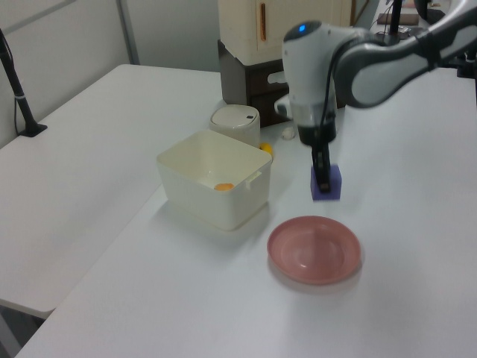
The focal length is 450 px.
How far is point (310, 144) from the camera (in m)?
0.899
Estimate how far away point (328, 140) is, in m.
0.894
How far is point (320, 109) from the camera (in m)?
0.843
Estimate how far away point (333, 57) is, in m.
0.800
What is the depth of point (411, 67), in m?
0.719
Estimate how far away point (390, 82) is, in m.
0.724
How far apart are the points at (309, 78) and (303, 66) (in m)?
0.025
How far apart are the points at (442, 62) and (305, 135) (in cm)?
27.6
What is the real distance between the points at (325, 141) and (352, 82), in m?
0.187
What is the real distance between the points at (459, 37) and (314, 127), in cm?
30.1
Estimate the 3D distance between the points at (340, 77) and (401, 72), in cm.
9.3
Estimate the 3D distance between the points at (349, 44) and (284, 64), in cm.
12.1
